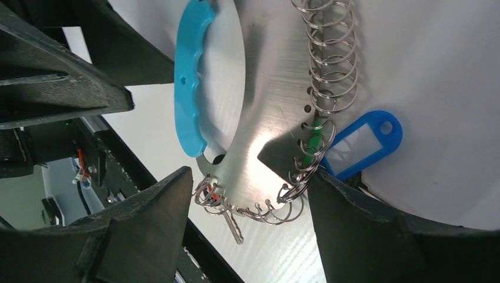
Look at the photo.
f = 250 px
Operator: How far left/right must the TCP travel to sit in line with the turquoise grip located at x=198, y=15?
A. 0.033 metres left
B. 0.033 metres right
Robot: A
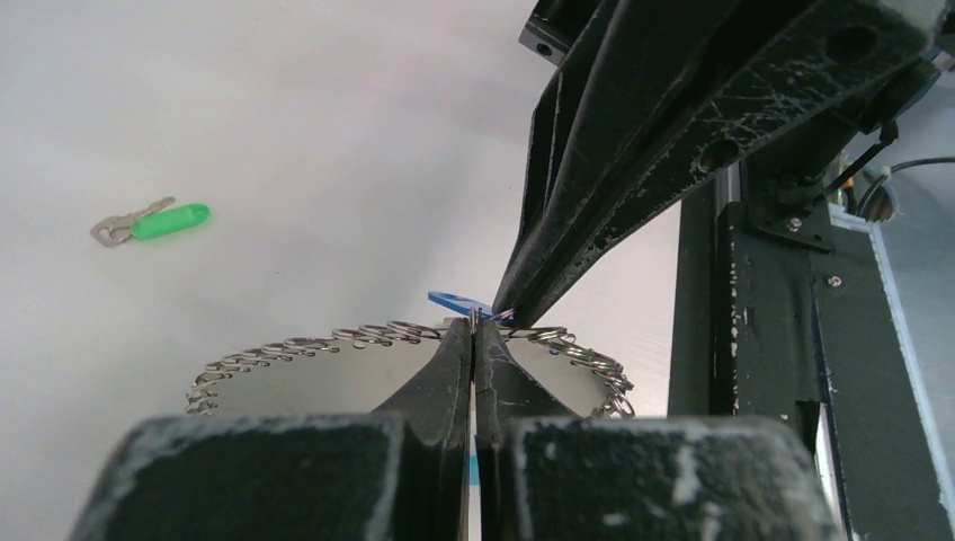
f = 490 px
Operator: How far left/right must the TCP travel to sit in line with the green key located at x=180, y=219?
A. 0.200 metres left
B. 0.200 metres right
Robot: A
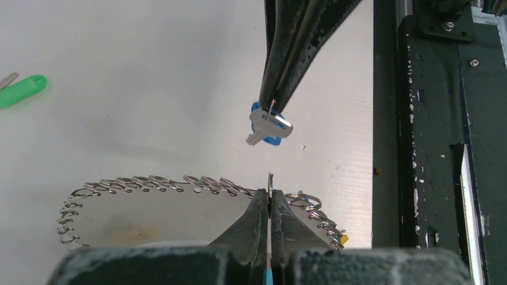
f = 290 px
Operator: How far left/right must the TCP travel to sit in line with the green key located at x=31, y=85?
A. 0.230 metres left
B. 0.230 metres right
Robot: A
